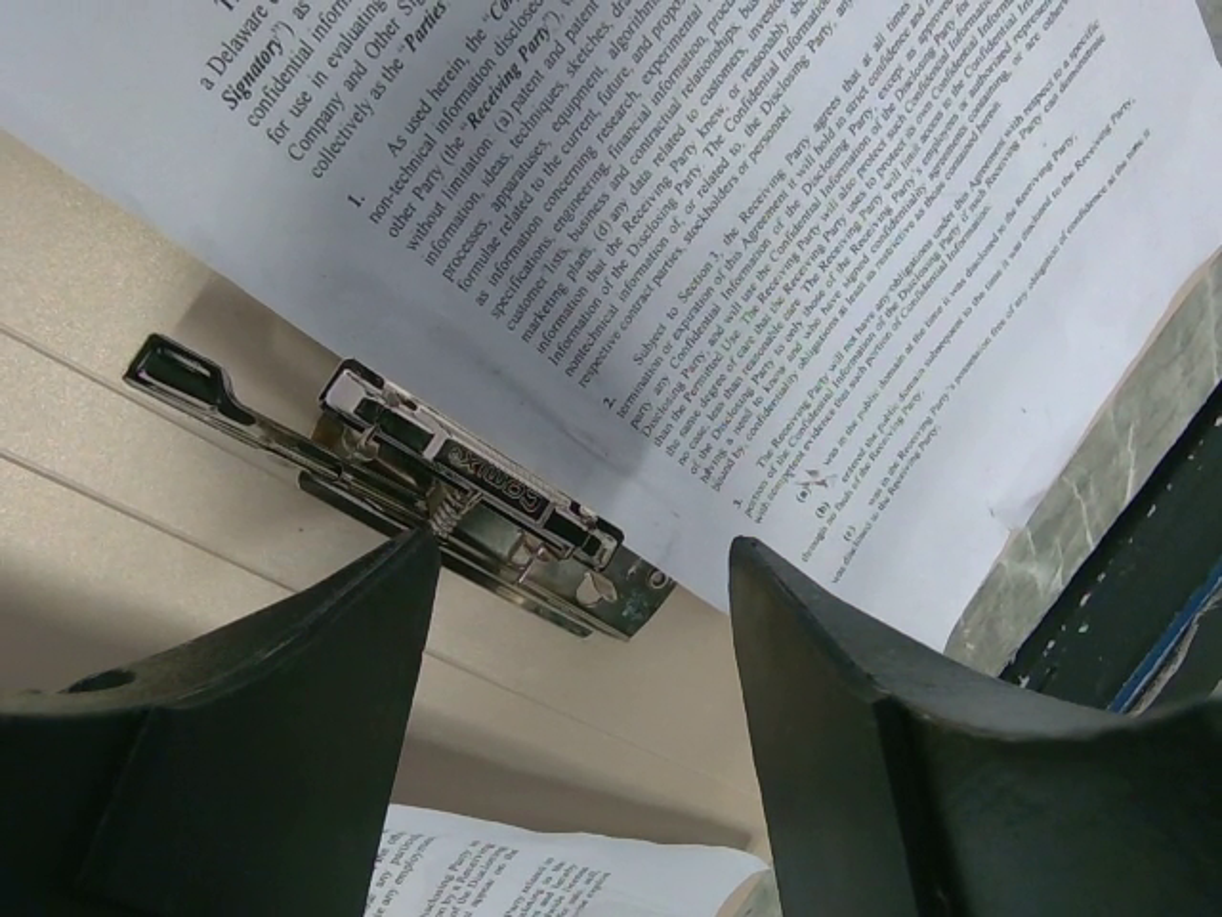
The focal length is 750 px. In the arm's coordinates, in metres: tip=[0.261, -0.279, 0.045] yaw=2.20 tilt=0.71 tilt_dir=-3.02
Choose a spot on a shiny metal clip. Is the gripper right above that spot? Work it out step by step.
Shiny metal clip: pixel (457, 490)
Spot straight below the gripper: (559, 532)
Error right in the picture ≈ -0.020 m
Error up in the picture ≈ 0.010 m
Picture right, in the arm's axes = (cos(yaw), sin(yaw)) = (cos(2.20), sin(2.20)) = (-0.589, 0.808)
Picture up, in the arm's axes = (-sin(yaw), cos(yaw)) = (-0.808, -0.589)
Move = error right · picture right + error up · picture up = -0.020 · (-0.589, 0.808) + 0.010 · (-0.808, -0.589) = (0.004, -0.022) m
Goal = tip + move = (0.261, -0.279) + (0.004, -0.022) = (0.265, -0.301) m
Length of the move = √(0.004² + (-0.022)²) = 0.022 m
Lined up (within 0.02 m)? 0.022 ≥ 0.02, so no
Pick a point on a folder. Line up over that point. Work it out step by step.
Folder: pixel (115, 516)
Spot straight below the gripper: (559, 532)
Error right in the picture ≈ -0.085 m
Error up in the picture ≈ 0.007 m
Picture right, in the arm's axes = (cos(yaw), sin(yaw)) = (cos(2.20), sin(2.20)) = (-0.589, 0.808)
Picture up, in the arm's axes = (-sin(yaw), cos(yaw)) = (-0.808, -0.589)
Move = error right · picture right + error up · picture up = -0.085 · (-0.589, 0.808) + 0.007 · (-0.808, -0.589) = (0.044, -0.073) m
Goal = tip + move = (0.261, -0.279) + (0.044, -0.073) = (0.305, -0.352) m
Length of the move = √(0.044² + (-0.073)²) = 0.085 m
Lined up before moving (within 0.02 m)? 0.085 ≥ 0.02, so no
